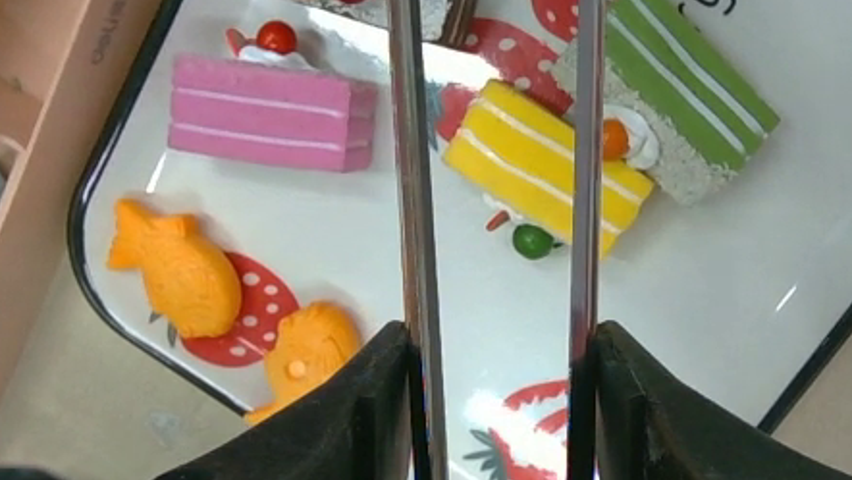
Q: If a box is put right beside the yellow cake at (509, 147) on its right-hand side in the picture, is it horizontally closer to the green cake at (708, 118) than the yellow cake at (509, 147) is?
A: yes
Q: Drawing a vertical line through the green cake at (708, 118), how many of the yellow cake at (509, 147) and the green cake at (708, 118) lie strictly to its left in the picture: none or one?
A: one
